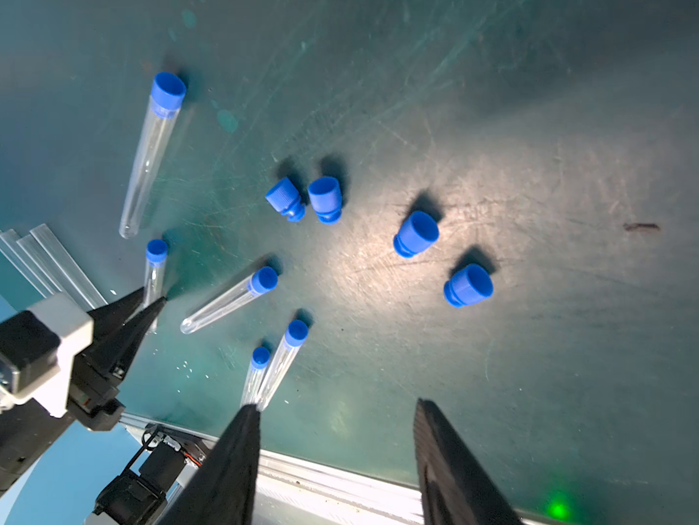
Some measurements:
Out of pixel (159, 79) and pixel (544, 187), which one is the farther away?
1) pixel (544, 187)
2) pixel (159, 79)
2)
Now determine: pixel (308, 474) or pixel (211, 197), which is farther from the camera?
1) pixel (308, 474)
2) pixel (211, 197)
1)
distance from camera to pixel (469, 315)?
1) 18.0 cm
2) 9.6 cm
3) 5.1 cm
1)
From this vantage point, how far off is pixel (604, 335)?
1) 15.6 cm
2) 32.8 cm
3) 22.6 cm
1)
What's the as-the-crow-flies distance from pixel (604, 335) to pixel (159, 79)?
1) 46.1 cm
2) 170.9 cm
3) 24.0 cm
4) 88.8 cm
3)
